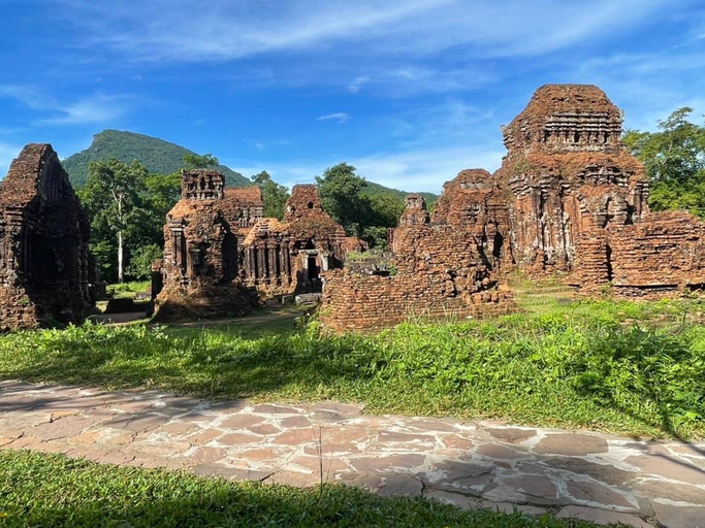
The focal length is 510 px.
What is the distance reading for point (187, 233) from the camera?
18.3 metres

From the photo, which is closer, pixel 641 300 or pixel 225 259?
pixel 641 300

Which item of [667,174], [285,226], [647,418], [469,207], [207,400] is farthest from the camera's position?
[667,174]

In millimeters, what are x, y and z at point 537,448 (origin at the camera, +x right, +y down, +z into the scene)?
(1414, 1411, 3945)

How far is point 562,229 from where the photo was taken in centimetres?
2129

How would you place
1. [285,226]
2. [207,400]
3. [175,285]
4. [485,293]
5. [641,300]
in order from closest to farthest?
[207,400]
[485,293]
[641,300]
[175,285]
[285,226]

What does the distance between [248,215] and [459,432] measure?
3645 centimetres

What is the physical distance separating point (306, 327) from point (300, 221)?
18499mm

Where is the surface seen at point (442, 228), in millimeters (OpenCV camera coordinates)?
(1922, -763, 11012)

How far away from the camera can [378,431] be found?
14.3ft

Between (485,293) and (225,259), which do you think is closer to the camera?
(485,293)

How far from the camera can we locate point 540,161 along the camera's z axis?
851 inches

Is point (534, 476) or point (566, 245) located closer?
point (534, 476)

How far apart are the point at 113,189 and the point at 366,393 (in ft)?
156

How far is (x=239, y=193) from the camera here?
4116 centimetres

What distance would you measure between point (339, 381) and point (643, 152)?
36.2 m

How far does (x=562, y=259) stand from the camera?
21.0 meters

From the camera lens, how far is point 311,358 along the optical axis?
21.0 ft

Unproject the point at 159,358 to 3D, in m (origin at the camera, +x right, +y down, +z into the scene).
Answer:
(-2.72, 1.33, 7.15)

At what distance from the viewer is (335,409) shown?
5.01 meters

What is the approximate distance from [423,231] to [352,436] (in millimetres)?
6496

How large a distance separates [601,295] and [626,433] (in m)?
10.4

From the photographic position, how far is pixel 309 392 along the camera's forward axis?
556 centimetres
